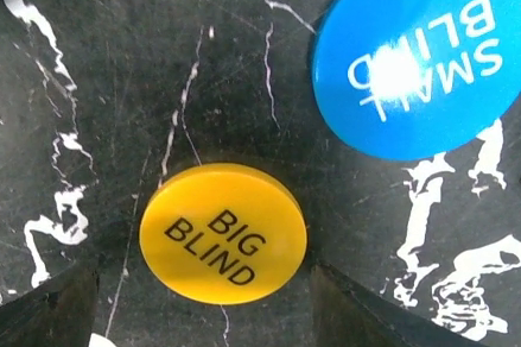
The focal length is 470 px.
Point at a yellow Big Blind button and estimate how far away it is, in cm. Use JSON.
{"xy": [222, 232], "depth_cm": 13.7}
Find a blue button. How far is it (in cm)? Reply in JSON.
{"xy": [427, 44], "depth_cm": 10.5}
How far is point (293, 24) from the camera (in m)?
0.109
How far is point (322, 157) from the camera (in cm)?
12.8
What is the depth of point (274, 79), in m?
0.117
